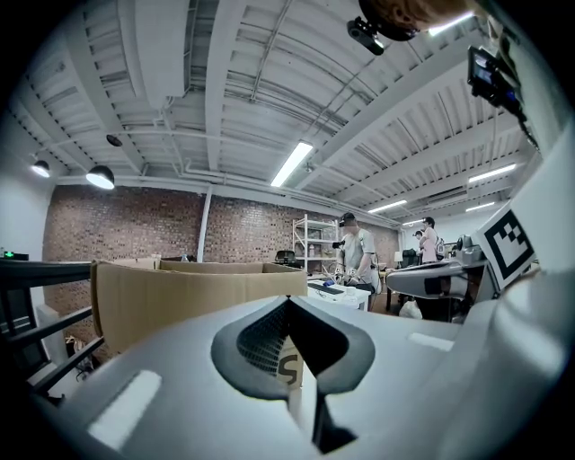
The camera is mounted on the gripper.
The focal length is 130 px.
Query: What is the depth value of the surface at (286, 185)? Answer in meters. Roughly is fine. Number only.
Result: 3.4
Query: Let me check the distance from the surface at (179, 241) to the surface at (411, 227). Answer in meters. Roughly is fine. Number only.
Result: 7.5
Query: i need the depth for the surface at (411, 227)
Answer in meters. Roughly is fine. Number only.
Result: 4.3
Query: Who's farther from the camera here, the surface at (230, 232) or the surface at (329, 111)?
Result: surface at (230, 232)
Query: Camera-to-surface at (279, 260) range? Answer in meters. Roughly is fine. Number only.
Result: 2.1
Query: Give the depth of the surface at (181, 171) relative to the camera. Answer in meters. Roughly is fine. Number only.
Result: 2.4
